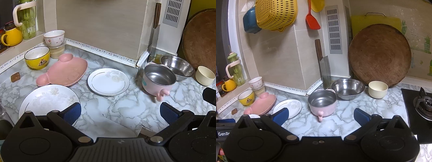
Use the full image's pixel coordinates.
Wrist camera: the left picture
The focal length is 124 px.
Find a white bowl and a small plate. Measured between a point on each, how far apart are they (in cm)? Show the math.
White bowl: pixel (54, 37), depth ≈ 48.3 cm
Small plate: pixel (108, 82), depth ≈ 47.0 cm
Gap across the image ≈ 32.1 cm
Depth gap = 48.3 - 47.0 = 1.3 cm
Straight-line distance = √(gap across the image² + depth gap²) = √(32.1² + 1.3²) = 32.1 cm
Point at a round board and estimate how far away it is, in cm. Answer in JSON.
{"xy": [213, 40], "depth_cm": 47.7}
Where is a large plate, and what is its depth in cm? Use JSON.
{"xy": [48, 100], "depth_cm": 35.3}
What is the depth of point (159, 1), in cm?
48.6
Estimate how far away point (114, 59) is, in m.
0.505
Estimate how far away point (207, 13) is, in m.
0.420
